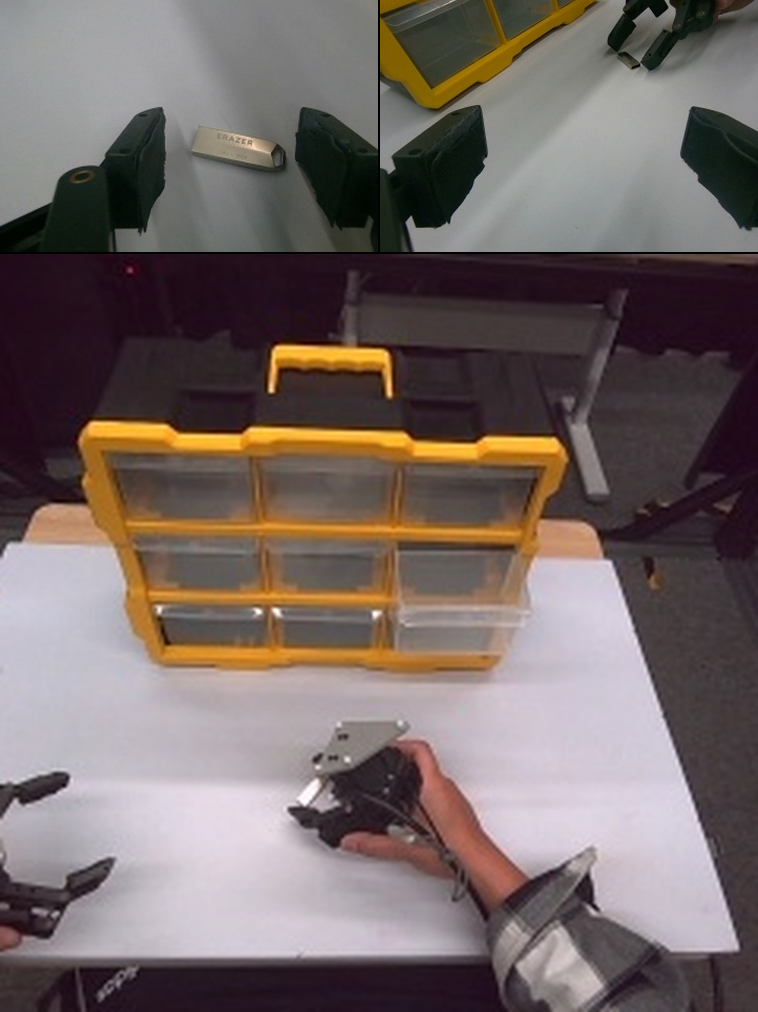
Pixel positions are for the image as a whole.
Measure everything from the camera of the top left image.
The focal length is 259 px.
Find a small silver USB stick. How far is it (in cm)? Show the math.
Position in the image: (238, 147)
Endpoints: (194, 139), (285, 160)
Size in the image = √((285 − 194)² + (160 − 139)²) = 93 px
Real size ≈ 3.9 cm
Depth = focal length × real size / size in the image = 259 × 3.9 / 93 = 10.9 cm
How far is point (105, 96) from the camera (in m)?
0.12
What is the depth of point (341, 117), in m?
0.12
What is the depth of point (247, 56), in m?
0.14
